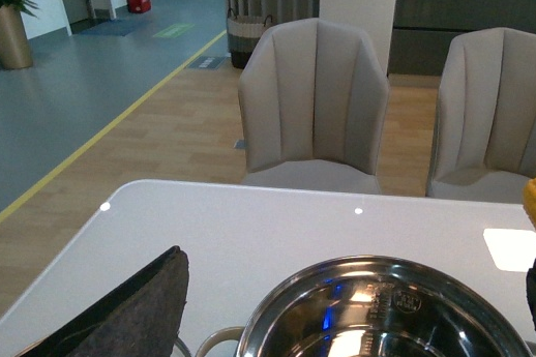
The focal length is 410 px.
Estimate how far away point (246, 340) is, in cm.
34.9
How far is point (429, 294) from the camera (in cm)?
40.4
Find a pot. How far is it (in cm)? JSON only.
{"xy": [402, 264], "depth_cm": 41.8}
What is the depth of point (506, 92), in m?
1.264
